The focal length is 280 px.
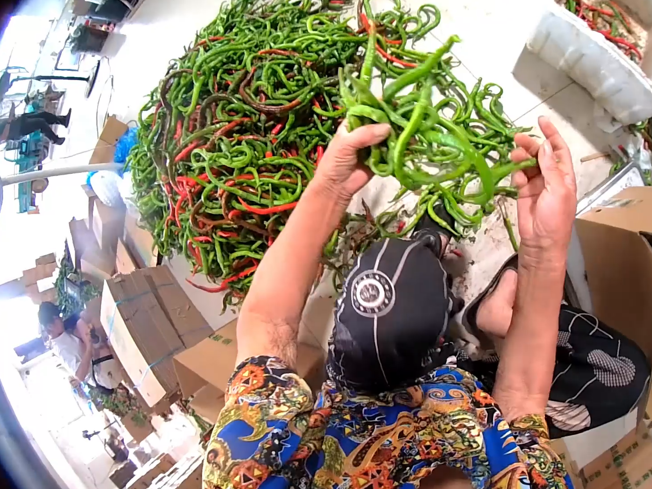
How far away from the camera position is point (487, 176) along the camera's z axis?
224 mm

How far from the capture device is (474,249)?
22.79 inches

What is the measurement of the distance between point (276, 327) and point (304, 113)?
46.1 centimetres

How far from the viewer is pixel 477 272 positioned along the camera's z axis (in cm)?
58.5

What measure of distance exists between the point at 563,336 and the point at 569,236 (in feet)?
0.692

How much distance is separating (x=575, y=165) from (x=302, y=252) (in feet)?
2.133

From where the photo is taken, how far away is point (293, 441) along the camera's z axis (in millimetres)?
194

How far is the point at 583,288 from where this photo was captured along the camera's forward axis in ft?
1.285

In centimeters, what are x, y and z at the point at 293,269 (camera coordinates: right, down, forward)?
(-4.1, 3.1, 34.8)

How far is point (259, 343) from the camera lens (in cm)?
30.3

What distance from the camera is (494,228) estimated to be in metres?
0.555

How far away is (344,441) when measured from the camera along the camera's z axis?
21.7 cm

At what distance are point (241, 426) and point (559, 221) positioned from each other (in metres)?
0.359

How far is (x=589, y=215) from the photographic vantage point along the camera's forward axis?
33.8 cm

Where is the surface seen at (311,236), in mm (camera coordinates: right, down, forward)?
(-18, -11, 351)

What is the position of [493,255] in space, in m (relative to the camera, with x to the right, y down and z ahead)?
(0.396, 0.025, 0.567)

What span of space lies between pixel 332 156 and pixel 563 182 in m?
0.266

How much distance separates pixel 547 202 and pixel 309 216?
277mm
